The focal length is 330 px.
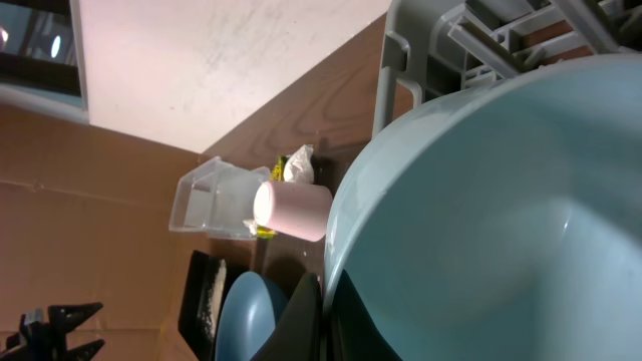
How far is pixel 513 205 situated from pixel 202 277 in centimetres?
78.7

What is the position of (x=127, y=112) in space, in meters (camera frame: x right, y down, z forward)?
(-0.528, -0.184, 0.897)

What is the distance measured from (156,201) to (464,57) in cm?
107.9

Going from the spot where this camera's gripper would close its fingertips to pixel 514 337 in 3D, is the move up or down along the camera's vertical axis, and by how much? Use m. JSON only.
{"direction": "down", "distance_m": 0.032}

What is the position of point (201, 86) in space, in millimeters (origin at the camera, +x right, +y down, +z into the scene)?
(-252, -199, 699)

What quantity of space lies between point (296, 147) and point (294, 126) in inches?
1.94

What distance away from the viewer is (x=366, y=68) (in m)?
0.435

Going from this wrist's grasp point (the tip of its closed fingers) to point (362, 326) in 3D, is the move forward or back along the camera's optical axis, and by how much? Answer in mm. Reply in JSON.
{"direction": "back", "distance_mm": 33}

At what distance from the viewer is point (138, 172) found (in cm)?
108.3

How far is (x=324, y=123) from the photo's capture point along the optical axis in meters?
0.496

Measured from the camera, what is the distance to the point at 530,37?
0.250 m

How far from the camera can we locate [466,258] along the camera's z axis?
0.139 metres

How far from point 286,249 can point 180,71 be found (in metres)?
0.423

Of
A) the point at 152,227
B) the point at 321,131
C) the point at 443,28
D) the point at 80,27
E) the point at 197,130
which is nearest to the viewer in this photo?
the point at 443,28

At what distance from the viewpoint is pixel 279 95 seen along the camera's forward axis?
0.681m

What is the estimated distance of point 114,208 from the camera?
1.029 meters

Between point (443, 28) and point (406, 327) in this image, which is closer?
point (406, 327)

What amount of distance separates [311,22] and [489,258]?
0.428 meters

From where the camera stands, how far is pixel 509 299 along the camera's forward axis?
0.139 m

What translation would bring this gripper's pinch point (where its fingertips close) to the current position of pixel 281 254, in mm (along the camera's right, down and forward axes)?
(-57, 82, 413)

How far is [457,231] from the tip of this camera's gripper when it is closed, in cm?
7.2

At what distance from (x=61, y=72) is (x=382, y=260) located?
3.284ft

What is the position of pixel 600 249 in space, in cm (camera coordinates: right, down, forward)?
(10.9, 2.7, 12.4)

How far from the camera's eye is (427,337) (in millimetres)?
136

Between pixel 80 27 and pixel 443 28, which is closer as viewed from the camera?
pixel 443 28

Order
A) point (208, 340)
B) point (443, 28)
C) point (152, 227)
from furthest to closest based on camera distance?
point (152, 227) > point (208, 340) > point (443, 28)

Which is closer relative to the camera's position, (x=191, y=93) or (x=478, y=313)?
(x=478, y=313)
